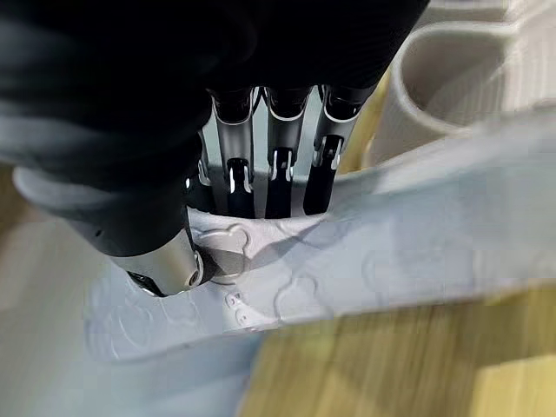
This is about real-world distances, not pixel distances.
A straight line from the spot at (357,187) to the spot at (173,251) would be 9.1 centimetres long.
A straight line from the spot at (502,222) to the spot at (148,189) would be 15.5 centimetres long.
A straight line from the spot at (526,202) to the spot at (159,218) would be 15.9 centimetres long.
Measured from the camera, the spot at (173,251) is 8.9 centimetres away.
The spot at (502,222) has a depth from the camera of 13.0 centimetres.
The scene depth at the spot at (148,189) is 6.3 centimetres.
